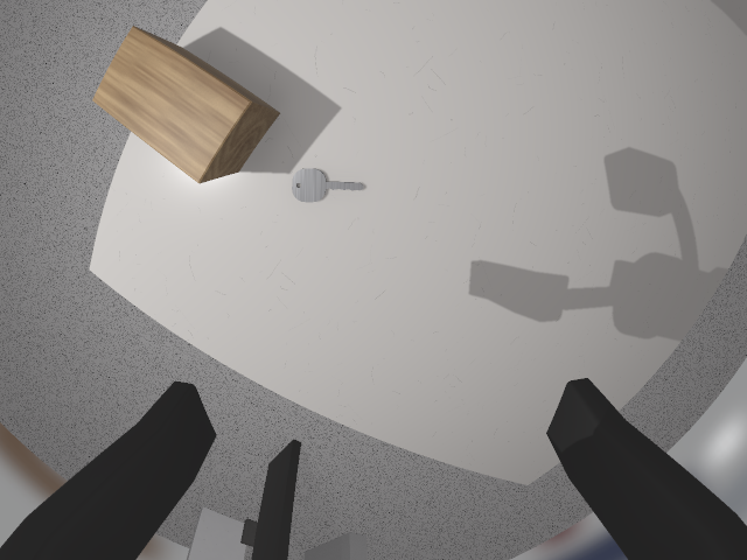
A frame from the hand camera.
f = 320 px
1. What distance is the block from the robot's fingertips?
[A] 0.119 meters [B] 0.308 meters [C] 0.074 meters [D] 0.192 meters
D
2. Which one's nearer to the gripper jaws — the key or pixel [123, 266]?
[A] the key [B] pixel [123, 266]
A
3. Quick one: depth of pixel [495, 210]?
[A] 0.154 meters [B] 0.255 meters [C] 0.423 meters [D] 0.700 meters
B
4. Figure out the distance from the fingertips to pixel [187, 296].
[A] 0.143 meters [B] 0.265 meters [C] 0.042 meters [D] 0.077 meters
B
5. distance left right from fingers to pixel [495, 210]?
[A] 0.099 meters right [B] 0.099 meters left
A
